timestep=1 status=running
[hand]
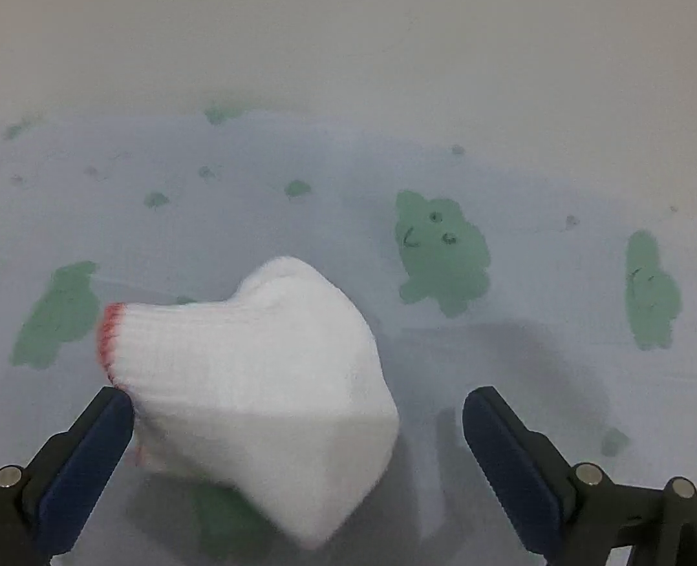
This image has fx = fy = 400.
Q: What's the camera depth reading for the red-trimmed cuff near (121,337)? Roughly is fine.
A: approximately 10 cm
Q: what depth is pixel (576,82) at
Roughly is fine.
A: approximately 17 cm
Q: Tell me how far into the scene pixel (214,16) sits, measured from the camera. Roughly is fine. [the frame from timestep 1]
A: approximately 19 cm
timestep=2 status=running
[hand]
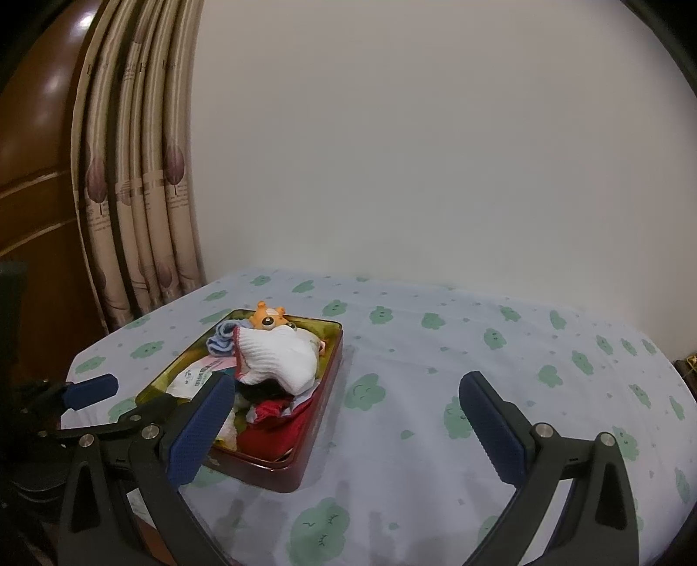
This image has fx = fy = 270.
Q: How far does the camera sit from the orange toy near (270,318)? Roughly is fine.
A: approximately 32 cm
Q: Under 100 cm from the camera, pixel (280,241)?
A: yes
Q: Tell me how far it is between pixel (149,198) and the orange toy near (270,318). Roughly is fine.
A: approximately 71 cm
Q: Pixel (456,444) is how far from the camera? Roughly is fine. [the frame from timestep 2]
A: approximately 24 cm
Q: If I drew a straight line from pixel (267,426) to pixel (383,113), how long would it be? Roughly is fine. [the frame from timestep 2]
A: approximately 62 cm
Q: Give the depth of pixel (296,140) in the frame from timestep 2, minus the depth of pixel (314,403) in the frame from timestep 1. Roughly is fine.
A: 49 cm
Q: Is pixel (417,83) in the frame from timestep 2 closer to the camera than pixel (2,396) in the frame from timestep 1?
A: no
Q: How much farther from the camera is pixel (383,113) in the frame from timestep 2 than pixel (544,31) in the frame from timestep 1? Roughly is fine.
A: 35 cm
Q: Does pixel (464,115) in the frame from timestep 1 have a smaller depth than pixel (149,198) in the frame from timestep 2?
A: yes
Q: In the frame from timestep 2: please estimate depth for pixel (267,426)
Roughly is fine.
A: approximately 21 cm
